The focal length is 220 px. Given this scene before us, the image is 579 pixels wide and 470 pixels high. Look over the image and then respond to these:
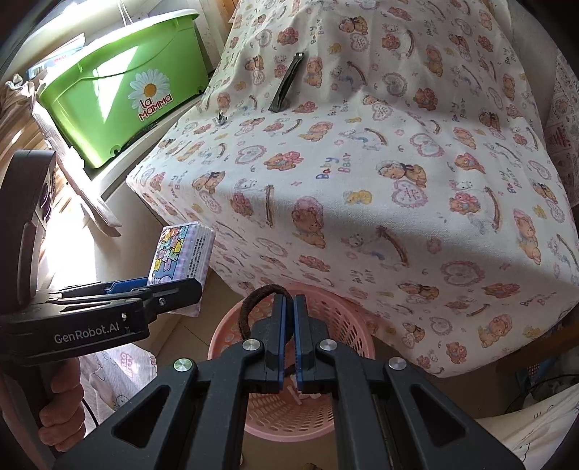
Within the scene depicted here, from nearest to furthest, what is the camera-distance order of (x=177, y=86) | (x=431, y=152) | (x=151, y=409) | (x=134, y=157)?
(x=151, y=409), (x=431, y=152), (x=134, y=157), (x=177, y=86)

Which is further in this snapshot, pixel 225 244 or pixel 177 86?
pixel 177 86

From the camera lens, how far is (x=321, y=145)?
0.19 meters

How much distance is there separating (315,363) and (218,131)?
0.31 metres

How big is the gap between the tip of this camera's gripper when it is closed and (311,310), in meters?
0.27

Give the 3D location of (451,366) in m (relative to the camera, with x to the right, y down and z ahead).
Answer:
(0.198, 0.150, 0.187)

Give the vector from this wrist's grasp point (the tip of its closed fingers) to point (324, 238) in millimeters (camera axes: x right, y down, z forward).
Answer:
(24, -40, 28)

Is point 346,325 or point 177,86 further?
point 177,86

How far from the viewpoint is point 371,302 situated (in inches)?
9.98

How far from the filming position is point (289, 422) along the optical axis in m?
0.27

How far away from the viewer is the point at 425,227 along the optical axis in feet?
0.37

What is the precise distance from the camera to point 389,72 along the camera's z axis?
197 millimetres

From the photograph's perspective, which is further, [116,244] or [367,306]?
[116,244]

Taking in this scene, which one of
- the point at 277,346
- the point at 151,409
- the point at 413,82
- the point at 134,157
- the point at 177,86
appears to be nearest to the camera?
the point at 151,409

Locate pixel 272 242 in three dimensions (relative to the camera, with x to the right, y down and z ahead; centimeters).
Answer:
(-1.6, -0.1, 21.1)

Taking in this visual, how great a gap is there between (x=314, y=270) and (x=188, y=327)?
1.720ft

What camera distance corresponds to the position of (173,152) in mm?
282

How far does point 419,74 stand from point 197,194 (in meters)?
0.29

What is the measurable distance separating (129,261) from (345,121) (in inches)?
19.38

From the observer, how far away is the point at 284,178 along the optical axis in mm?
167

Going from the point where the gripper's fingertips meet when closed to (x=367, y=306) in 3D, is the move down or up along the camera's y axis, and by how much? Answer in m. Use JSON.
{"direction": "down", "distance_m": 0.049}

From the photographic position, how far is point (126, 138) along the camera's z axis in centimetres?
35.5

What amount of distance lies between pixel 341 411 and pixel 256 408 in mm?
345

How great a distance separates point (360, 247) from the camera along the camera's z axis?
0.14 meters

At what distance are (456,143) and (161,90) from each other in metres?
0.58

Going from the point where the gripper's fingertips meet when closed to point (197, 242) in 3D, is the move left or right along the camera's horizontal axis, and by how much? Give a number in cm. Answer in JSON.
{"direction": "left", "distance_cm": 7.3}

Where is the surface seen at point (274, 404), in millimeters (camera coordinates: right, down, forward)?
(-28, 316, 352)
